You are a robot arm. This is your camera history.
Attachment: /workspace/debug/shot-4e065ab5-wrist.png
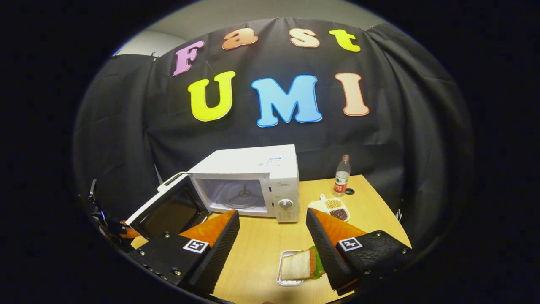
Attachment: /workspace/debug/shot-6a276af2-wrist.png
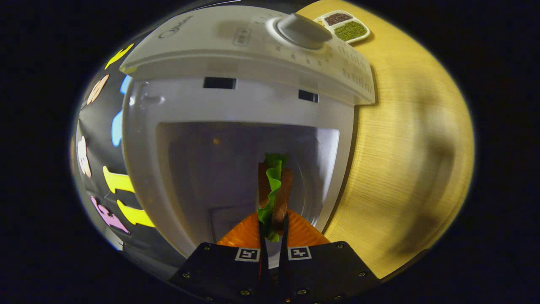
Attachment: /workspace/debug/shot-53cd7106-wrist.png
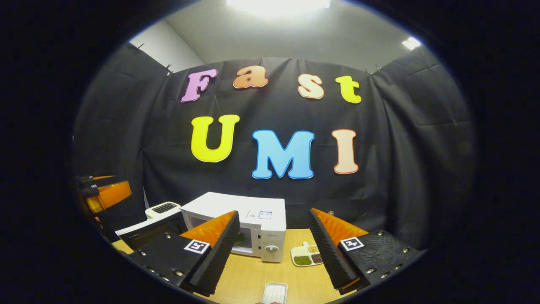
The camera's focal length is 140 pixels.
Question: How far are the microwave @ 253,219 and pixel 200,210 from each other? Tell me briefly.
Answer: The distance is about 20.6 cm.

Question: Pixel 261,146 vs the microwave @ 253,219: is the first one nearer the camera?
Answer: nope

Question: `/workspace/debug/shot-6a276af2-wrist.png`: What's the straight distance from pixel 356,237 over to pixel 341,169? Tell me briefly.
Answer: Looks like 15.5 cm.

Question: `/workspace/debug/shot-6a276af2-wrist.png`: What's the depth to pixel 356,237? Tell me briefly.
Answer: Looks like 16.0 cm.

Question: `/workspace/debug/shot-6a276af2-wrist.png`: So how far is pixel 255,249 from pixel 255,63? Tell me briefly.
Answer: Around 12.7 cm.

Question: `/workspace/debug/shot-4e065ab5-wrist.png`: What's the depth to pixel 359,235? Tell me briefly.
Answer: About 7.2 cm.

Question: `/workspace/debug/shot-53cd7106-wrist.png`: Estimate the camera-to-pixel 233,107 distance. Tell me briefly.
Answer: 72.0 cm, roughly.

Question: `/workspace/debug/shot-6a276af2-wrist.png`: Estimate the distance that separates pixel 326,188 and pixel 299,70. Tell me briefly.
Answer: I get 16.9 cm.

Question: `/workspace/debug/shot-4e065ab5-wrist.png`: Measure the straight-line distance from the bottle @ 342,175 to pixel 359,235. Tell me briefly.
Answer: Best guess: 50.3 cm.

